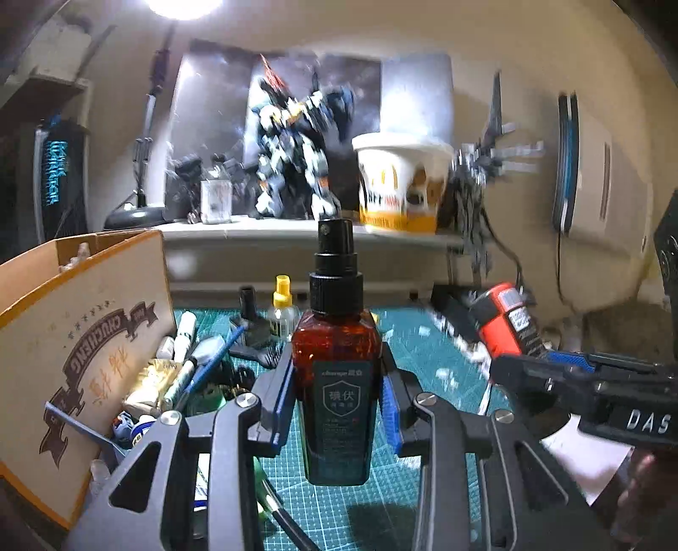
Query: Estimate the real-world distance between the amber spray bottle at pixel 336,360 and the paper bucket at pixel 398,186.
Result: 320 mm.
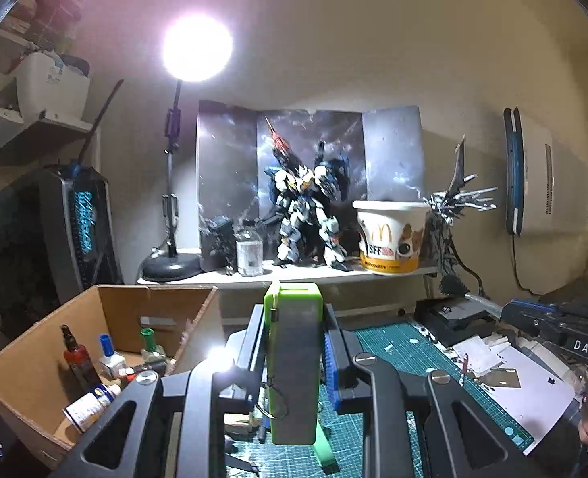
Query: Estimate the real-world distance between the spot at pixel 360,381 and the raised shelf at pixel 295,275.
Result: 436 mm.
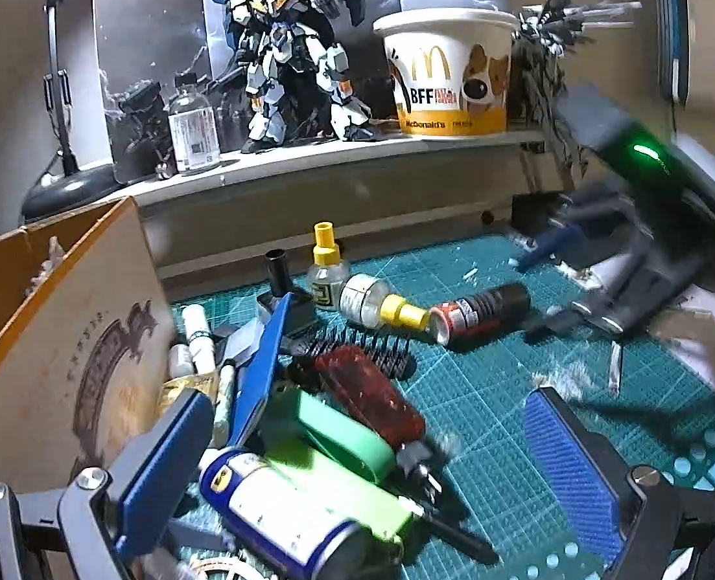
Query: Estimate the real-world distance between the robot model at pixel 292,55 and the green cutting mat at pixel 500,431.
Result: 434 mm.
